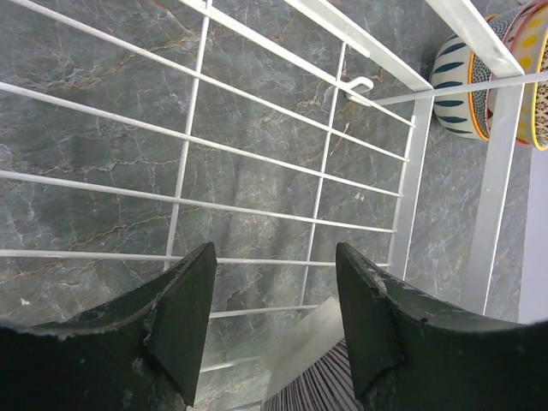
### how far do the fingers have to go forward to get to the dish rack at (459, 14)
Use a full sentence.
Depth-wise, along the approach, the dish rack lies in front of the fingers by 8 centimetres.

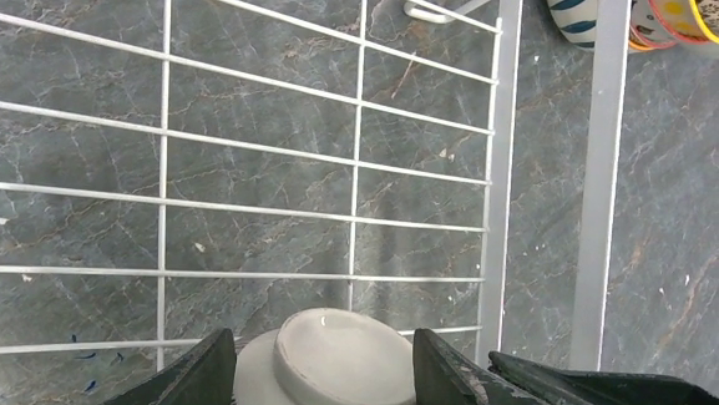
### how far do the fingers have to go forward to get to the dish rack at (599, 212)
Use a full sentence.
Depth-wise, along the approach, the dish rack lies in front of the fingers by 7 centimetres.

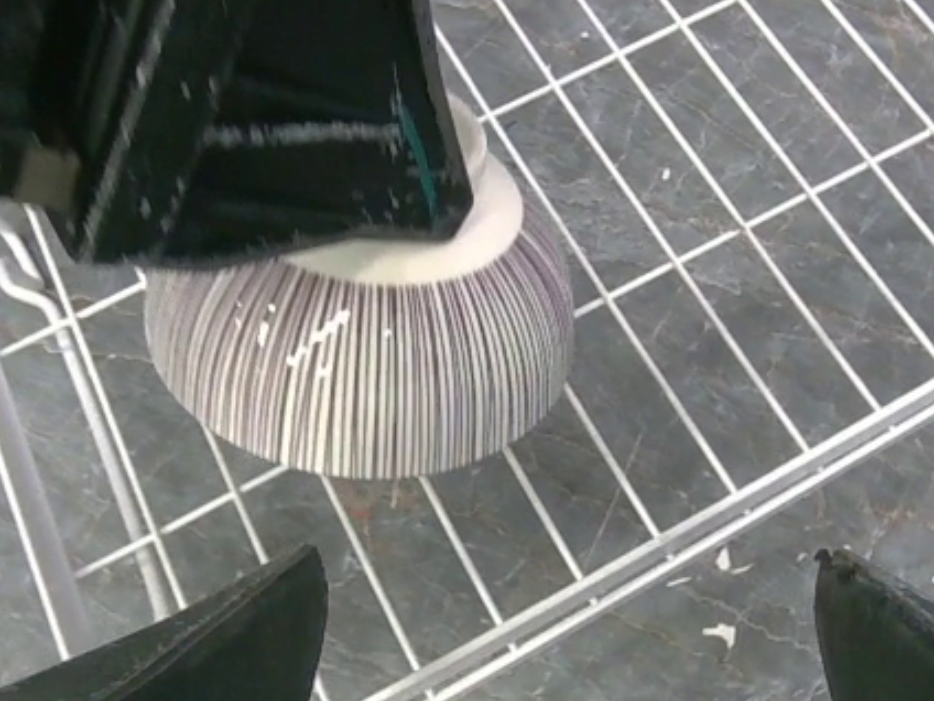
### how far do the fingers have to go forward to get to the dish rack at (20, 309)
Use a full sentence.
Depth-wise, along the approach, the dish rack lies in front of the fingers by 18 centimetres.

